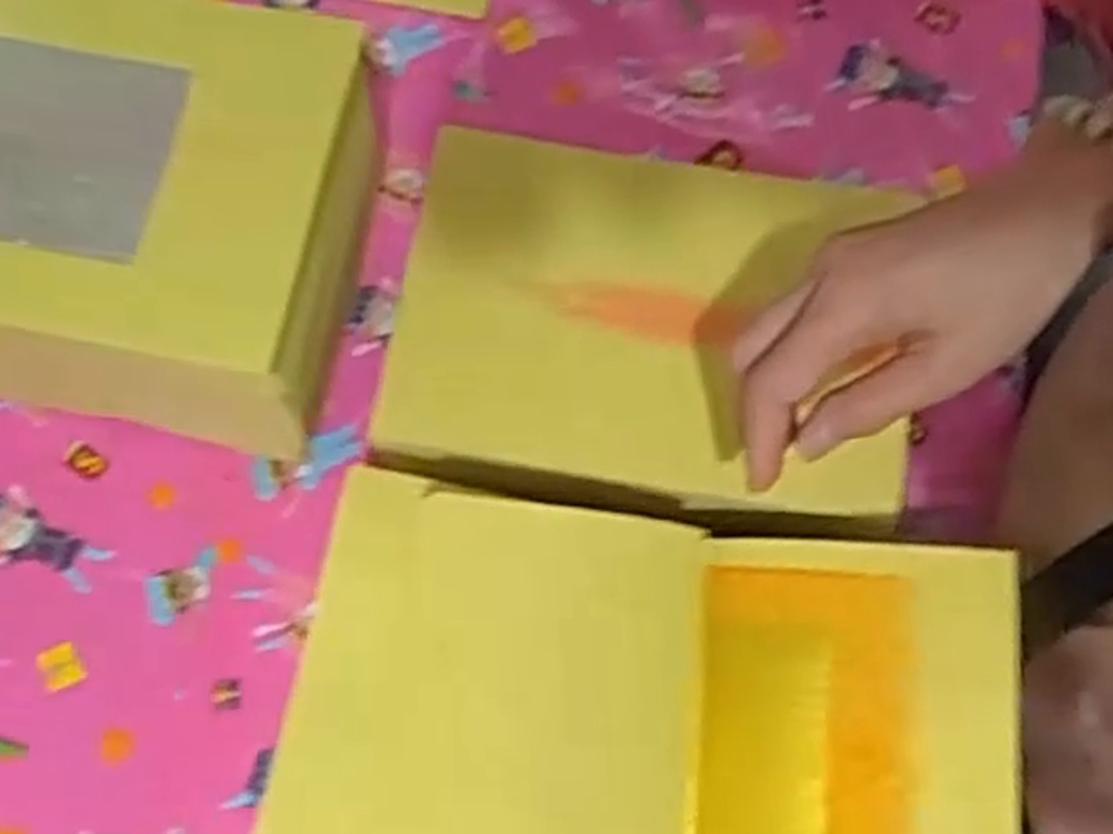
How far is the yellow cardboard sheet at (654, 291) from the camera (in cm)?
54.5
